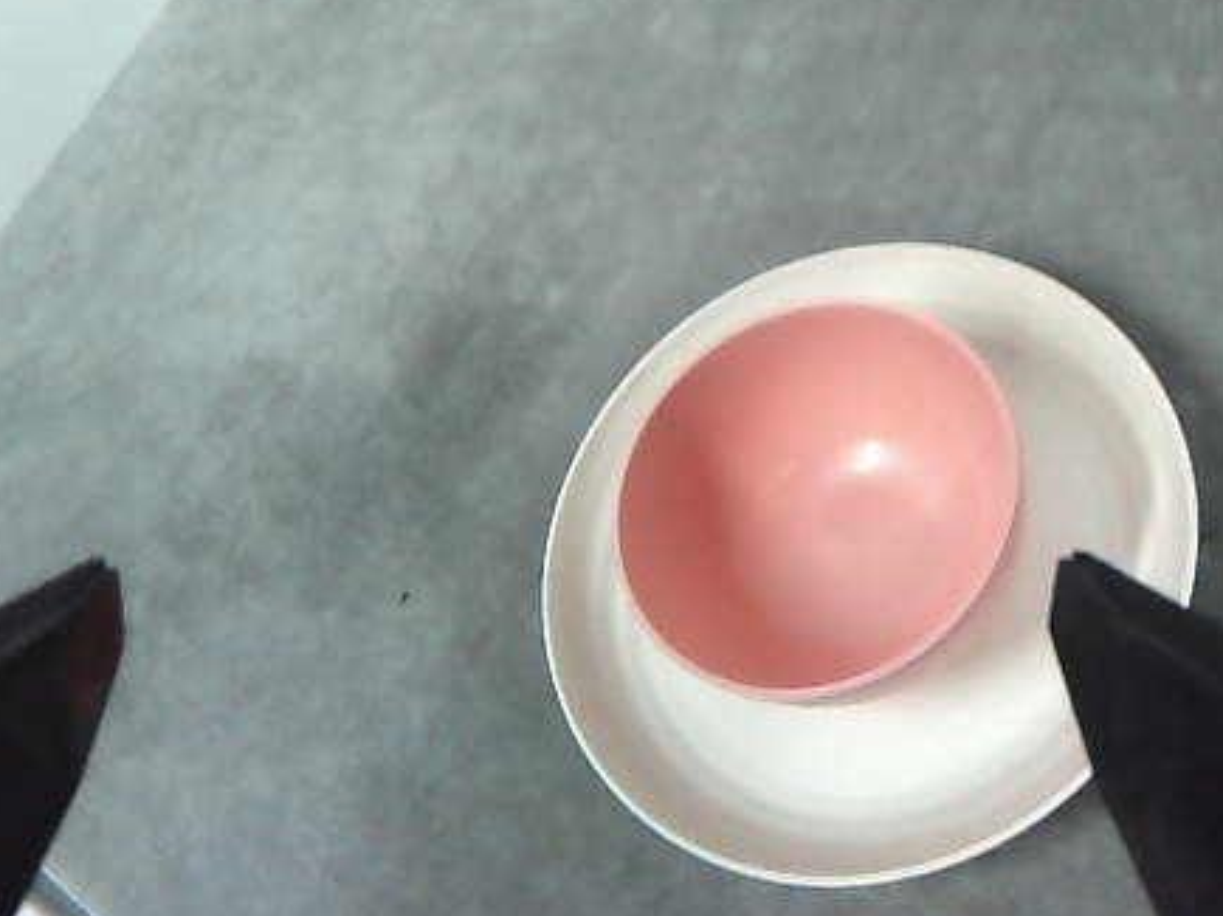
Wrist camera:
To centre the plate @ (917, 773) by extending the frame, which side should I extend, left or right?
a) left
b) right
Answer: b
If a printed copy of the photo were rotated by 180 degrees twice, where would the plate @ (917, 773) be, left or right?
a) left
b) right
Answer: b
